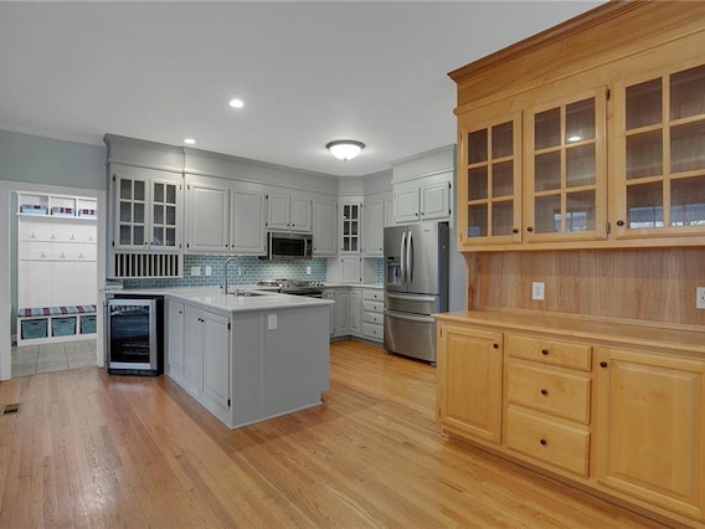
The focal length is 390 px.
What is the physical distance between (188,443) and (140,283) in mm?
2816

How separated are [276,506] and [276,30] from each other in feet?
8.92

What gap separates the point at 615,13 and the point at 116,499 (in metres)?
3.81

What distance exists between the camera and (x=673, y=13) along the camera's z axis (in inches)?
81.6

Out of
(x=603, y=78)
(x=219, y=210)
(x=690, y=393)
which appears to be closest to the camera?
(x=690, y=393)

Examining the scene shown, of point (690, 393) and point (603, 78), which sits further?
point (603, 78)

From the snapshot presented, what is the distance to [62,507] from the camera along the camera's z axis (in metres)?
1.95

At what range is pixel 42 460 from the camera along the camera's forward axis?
2403 millimetres

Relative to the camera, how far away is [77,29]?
2307mm

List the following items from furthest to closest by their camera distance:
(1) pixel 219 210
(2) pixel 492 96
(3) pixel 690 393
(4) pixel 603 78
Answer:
(1) pixel 219 210 → (2) pixel 492 96 → (4) pixel 603 78 → (3) pixel 690 393

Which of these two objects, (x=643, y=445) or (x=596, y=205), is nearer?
(x=643, y=445)

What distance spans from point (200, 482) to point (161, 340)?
97.5 inches

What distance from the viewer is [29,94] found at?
3222 millimetres

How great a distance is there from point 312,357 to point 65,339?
4657 millimetres

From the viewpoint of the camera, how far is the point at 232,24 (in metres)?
2.28

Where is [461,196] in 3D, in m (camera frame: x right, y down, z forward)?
(0.82, -0.51, 2.97)

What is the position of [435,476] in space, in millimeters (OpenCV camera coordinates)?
(490, 1266, 2341)

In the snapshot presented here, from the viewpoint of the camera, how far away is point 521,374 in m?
2.39

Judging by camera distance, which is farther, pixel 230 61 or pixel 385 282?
pixel 385 282

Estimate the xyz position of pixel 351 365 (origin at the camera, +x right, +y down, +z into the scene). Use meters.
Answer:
(-0.01, 1.25, 4.78)

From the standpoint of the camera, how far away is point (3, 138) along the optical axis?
3920 mm

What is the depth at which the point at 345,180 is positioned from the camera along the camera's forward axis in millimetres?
6466

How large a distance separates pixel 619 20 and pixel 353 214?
4512mm
